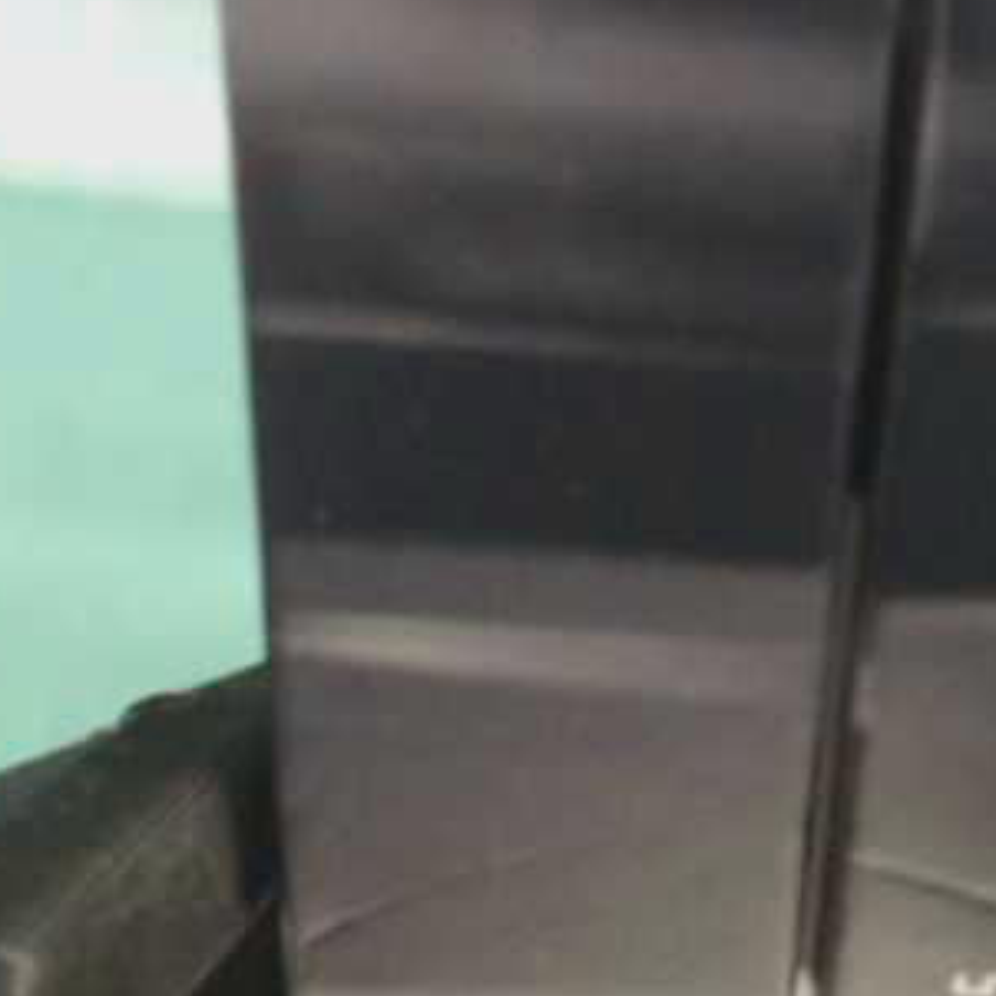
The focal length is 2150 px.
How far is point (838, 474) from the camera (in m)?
0.103
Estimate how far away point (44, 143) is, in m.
0.401
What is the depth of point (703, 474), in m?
0.103
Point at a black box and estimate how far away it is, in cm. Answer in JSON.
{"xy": [560, 38], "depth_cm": 9.1}
